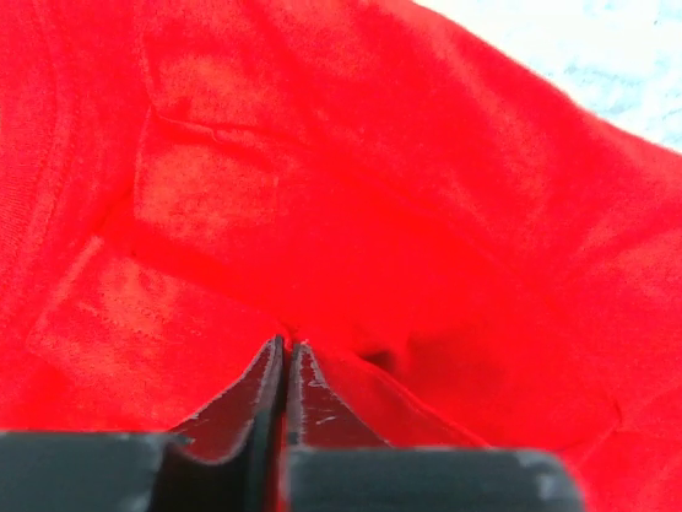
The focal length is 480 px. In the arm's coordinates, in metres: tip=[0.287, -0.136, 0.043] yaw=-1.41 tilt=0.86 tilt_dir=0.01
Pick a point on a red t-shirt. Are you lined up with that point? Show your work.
Red t-shirt: at (336, 174)
Spot straight below the gripper: (280, 343)
Error right in the picture ≈ 0.020 m
Error up in the picture ≈ 0.062 m
Picture right, in the arm's axes = (cos(yaw), sin(yaw)) = (cos(-1.41), sin(-1.41)) = (0.160, -0.987)
Picture up, in the arm's axes = (-sin(yaw), cos(yaw)) = (0.987, 0.160)
Move = error right × picture right + error up × picture up = 0.020 × (0.160, -0.987) + 0.062 × (0.987, 0.160) = (0.064, -0.010) m
Target = tip + move = (0.287, -0.136) + (0.064, -0.010) = (0.351, -0.146) m
Distance to move = √(0.064² + (-0.010)²) = 0.065 m
Lined up (within 0.02 m)? 0.065 ≥ 0.02, so no
